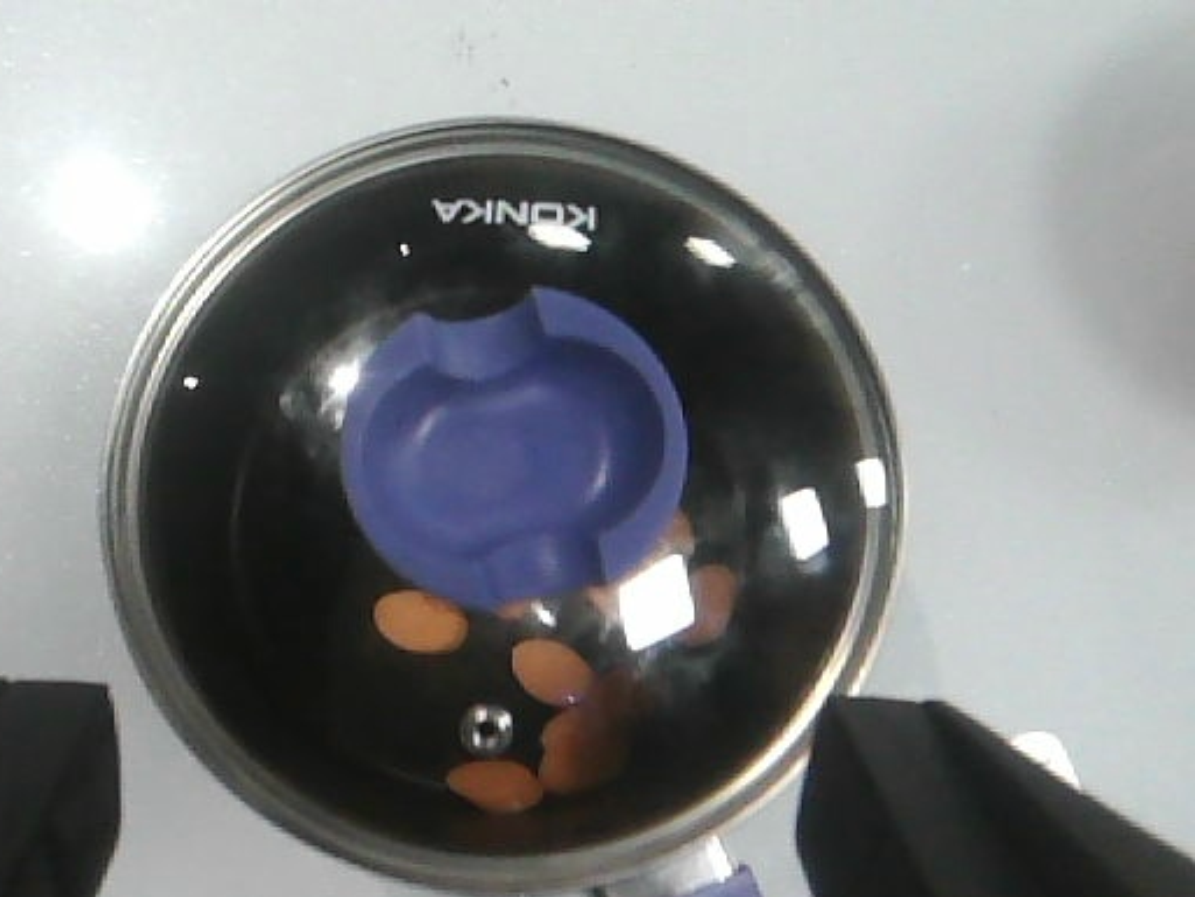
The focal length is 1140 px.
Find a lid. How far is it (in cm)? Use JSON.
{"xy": [504, 506], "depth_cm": 20.3}
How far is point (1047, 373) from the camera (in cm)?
34.1
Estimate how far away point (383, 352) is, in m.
0.203
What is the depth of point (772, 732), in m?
0.241
